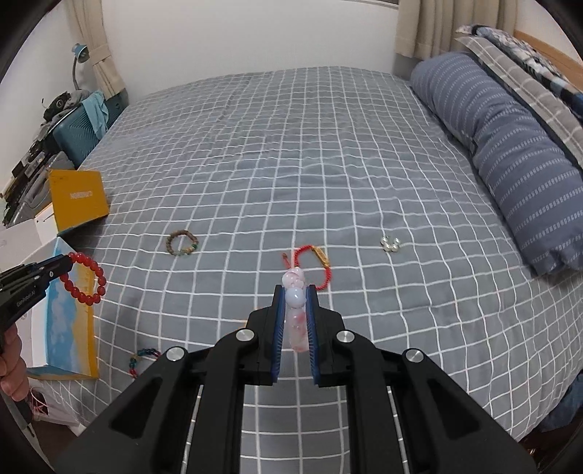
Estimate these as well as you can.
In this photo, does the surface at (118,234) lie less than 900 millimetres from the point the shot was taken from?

yes

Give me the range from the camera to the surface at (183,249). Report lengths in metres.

approximately 0.341 metres

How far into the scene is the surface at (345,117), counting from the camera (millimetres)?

approximately 609 millimetres

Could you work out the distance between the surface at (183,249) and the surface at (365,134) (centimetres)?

approximately 52.6 centimetres

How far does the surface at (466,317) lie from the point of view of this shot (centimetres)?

approximately 24.6 centimetres

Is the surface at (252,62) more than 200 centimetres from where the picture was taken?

no

